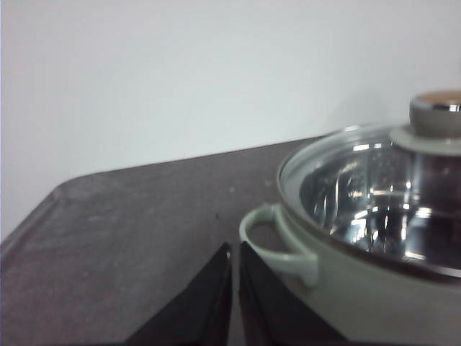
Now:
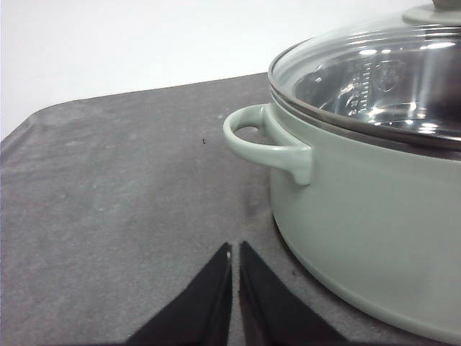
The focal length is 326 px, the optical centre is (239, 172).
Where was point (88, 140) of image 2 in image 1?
[110, 214]
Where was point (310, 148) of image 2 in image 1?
[315, 257]
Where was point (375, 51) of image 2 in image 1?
[369, 146]
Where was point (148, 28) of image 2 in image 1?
[166, 109]
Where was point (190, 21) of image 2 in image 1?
[204, 102]
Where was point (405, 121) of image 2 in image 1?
[402, 205]
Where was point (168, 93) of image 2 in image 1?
[183, 165]
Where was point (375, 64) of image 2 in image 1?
[370, 156]
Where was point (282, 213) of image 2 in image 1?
hidden
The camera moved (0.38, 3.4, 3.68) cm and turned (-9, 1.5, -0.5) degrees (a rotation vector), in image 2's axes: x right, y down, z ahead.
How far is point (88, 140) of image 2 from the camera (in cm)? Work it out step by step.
Match in image 1: (110, 214)
Lens distortion: small
With the camera's turn undone = (110, 214) rotated by (9, -1.5, 0.5) degrees = (101, 162)
Parallax in y = 162 - 140 = 22 px
Pixels from centre = 162 - 172 = -10 px
Depth = (focal length * move down - pixels from centre * move ahead) / parallax = (326 * 3.4 - (-10) * 3.68) / 22 = (1108.4 - (-36.8)) / 22 = 1145.2 / 22 = 52.1 cm
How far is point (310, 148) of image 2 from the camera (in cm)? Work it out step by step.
Match in image 1: (315, 257)
Lens distortion: small
With the camera's turn undone = (315, 257) rotated by (9, -1.5, 0.5) degrees = (304, 204)
Parallax in y = 204 - 148 = 56 px
Pixels from centre = 204 - 172 = 32 px
Depth = (focal length * move down - pixels from centre * move ahead) / parallax = (326 * 3.4 - 32 * 3.68) / 56 = (1108.4 - 117.76) / 56 = 990.64 / 56 = 17.7 cm
